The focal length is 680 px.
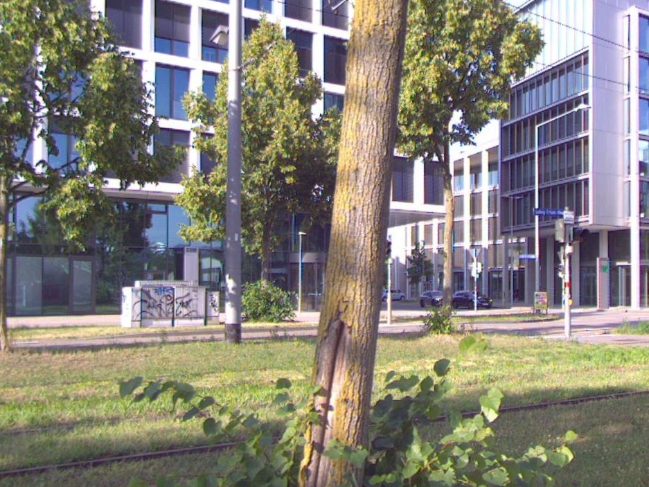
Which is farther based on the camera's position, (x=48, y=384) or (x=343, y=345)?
(x=48, y=384)

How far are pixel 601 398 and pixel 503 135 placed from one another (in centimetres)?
6621

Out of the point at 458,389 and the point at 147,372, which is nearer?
the point at 458,389

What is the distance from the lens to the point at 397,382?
9044mm

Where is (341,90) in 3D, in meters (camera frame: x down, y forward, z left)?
(-0.60, 2.82, -0.07)

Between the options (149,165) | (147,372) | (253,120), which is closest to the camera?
(147,372)

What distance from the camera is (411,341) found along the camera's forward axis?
1450 centimetres

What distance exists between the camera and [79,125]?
13.0 metres

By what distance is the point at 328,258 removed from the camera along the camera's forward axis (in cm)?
276

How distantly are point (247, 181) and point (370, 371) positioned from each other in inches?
678

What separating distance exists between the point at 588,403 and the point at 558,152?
2303 inches

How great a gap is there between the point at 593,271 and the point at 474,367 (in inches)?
1952

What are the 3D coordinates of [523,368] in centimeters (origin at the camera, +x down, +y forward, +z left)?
(182, 1022, -300)

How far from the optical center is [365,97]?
2.80 m

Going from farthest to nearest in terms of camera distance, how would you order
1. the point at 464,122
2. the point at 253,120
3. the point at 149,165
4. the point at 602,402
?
the point at 253,120, the point at 464,122, the point at 149,165, the point at 602,402

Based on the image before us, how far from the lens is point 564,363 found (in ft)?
35.5

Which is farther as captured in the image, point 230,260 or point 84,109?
point 230,260

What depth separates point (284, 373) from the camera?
9.99 m

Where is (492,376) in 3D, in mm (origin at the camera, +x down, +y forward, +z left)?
(1786, 9456, -2352)

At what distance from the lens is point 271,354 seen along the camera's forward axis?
12.5 m

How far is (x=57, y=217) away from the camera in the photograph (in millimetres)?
12704

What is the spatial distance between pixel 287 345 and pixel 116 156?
478 centimetres

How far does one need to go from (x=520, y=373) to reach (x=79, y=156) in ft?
25.7
